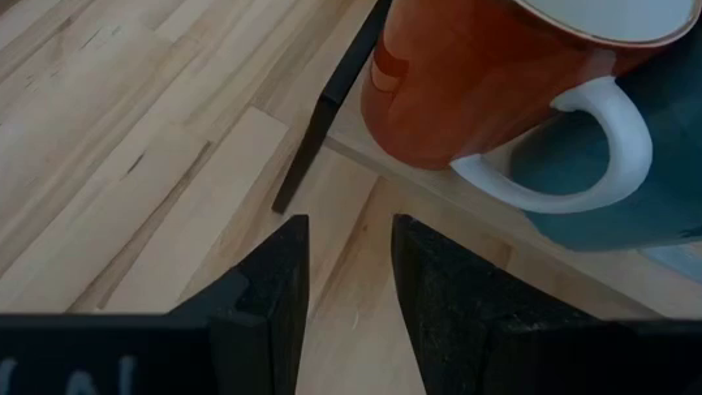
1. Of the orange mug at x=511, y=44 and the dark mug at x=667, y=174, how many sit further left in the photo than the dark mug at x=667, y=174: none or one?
one
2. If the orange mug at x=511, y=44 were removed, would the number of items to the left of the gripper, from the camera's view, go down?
no
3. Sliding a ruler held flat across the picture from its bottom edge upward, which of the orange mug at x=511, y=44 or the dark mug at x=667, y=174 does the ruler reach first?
the dark mug
